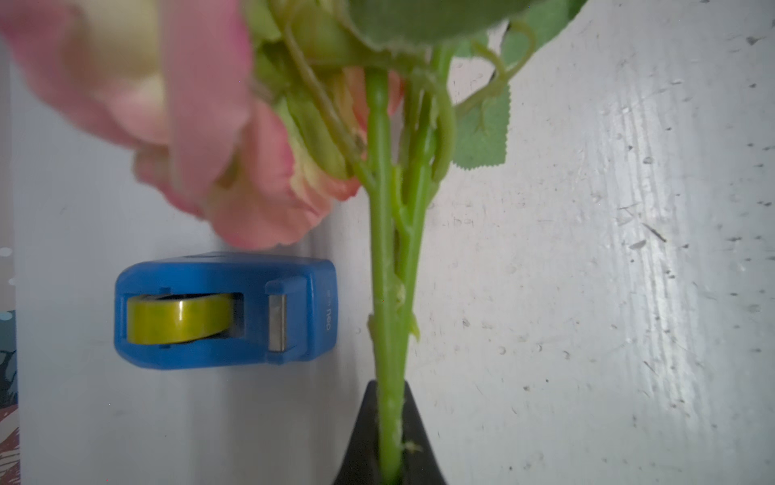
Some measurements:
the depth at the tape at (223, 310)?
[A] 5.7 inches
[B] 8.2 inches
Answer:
A
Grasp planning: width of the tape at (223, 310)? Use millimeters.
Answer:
21 millimeters.
